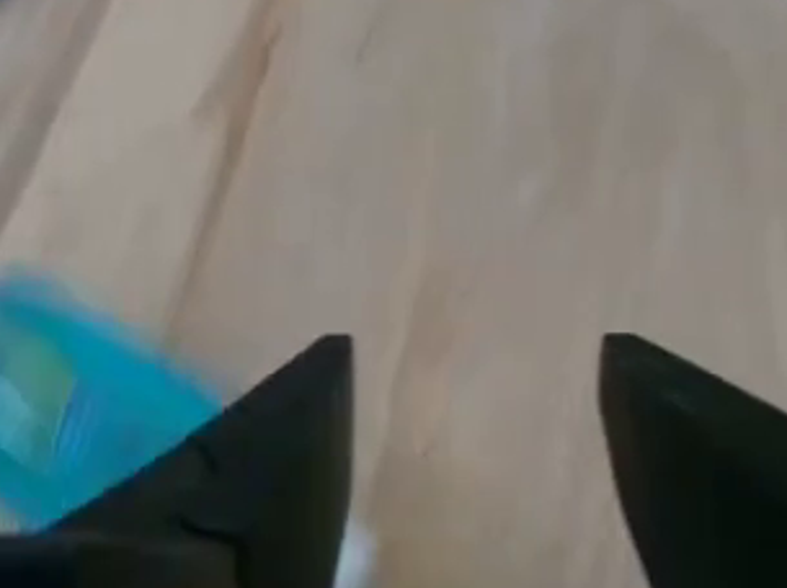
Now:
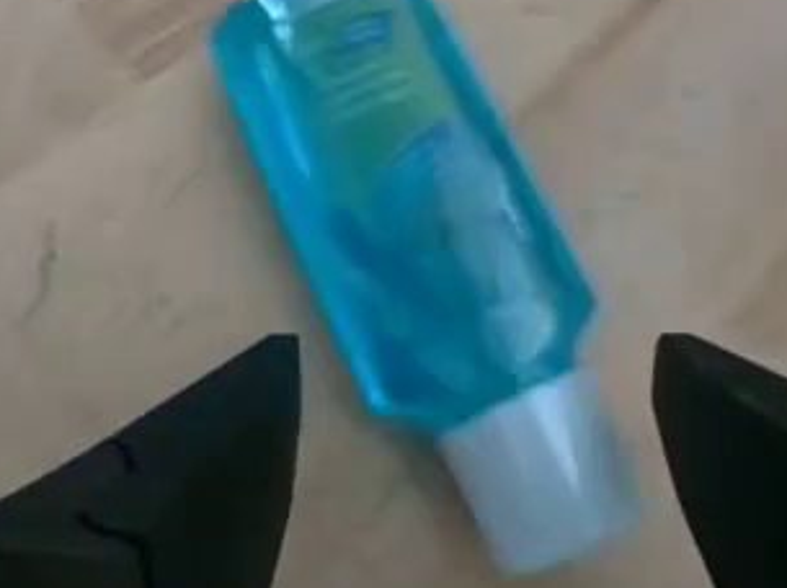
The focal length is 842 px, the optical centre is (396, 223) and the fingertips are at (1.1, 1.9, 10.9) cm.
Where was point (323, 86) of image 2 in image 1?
out of view
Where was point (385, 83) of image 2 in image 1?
[16, 404]
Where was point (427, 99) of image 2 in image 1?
[57, 385]
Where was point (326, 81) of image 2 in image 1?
out of view
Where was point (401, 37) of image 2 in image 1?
[15, 362]
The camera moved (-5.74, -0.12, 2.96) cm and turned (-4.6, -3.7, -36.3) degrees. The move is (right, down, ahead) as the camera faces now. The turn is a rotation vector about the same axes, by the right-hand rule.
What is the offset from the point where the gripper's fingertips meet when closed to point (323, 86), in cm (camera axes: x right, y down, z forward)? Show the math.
In image 1: out of view, so can't triangulate
Depth by eye ≈ 12.5 cm
Right of the camera = (x - centre x) · depth / focal length = (323 - 396) · 12.5 / 842 = -1.1 cm
Down from the camera = (y - centre y) · depth / focal length = (86 - 223) · 12.5 / 842 = -2.0 cm
From the fingertips = (right, down, depth) - fingertips = (-1.1, -2.0, 12.5) - (1.1, 1.9, 10.9) = (-2.2, -3.9, 1.6) cm
Between the fingers? no
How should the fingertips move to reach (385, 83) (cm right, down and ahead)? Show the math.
In image 1: (16, 404)
Lens distortion: small
Corrected for the turn = (16, 404) rotated by (4.6, 3.7, 36.3) degrees = (66, 100)
Parallax in x = 66 - 385 = -319 px
Pixels from centre = 66 - 396 = -330 px
Depth = (focal length · move right - pixels from centre · move ahead) / parallax = (842 · (-5.74) - (-330) · 2.96) / (-319) = (-4833.08 - (-976.8)) / (-319) = -3856.28 / (-319) = 12.1 cm
Right of the camera = (x - centre x) · depth / focal length = (385 - 396) · 12.1 / 842 = -0.2 cm
Down from the camera = (y - centre y) · depth / focal length = (83 - 223) · 12.1 / 842 = -2.0 cm
From the fingertips = (right, down, depth) - fingertips = (-0.2, -2.0, 12.1) - (1.1, 1.9, 10.9) = (-1.3, -3.9, 1.2) cm
Between the fingers? no
